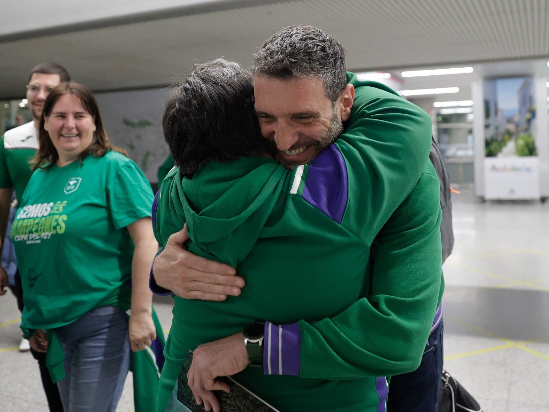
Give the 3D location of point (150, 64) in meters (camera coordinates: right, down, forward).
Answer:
(-1.87, -2.12, 7.75)

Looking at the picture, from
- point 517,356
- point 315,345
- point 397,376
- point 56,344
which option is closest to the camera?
point 315,345

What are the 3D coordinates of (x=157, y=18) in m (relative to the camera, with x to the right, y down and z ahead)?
(-1.13, -1.81, 4.98)

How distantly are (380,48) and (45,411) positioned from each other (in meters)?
5.10

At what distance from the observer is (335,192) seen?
1.10 m

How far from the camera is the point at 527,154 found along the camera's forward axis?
48.0 feet

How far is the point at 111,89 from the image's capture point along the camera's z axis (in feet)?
34.1

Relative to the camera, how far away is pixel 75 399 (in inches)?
83.6

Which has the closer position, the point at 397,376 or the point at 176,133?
the point at 176,133

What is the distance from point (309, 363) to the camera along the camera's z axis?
3.51ft

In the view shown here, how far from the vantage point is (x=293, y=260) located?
1.10m

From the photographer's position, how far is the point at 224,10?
4678mm

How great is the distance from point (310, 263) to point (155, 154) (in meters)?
10.3

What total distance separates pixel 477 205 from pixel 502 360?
1154 centimetres

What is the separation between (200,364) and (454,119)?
106 ft

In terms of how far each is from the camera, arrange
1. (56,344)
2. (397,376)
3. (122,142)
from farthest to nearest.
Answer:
1. (122,142)
2. (56,344)
3. (397,376)

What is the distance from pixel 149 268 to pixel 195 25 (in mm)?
3787

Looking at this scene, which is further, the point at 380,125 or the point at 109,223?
the point at 109,223

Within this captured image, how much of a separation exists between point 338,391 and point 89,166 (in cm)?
159

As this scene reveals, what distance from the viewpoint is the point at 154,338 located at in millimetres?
2260

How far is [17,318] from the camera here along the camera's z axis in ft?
18.0

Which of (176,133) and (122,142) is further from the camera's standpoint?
(122,142)

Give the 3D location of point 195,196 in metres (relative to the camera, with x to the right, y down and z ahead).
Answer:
(-0.18, -0.02, 1.18)
